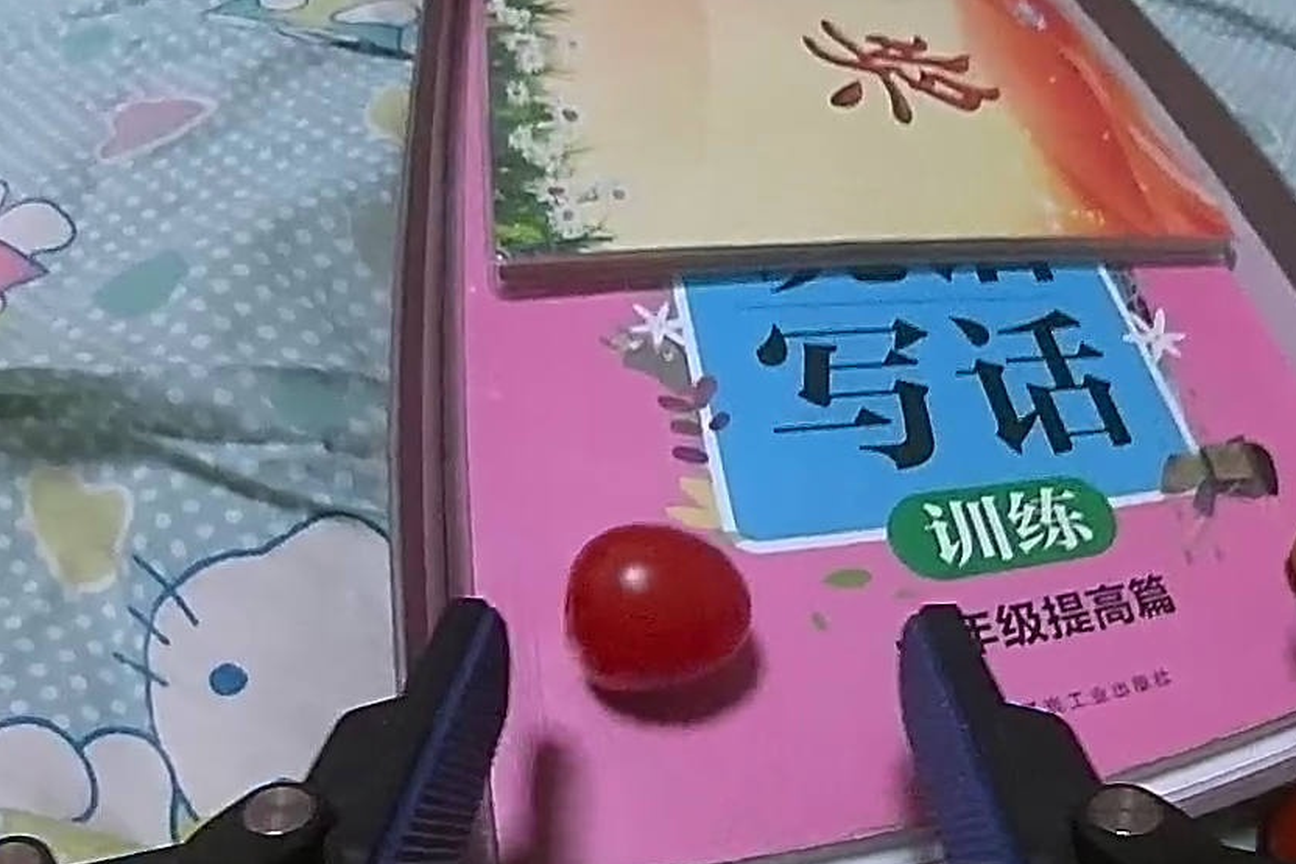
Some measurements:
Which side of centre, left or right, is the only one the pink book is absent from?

Left.

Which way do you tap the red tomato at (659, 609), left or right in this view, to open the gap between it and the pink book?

Left.

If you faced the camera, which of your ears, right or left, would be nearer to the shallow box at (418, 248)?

Right.

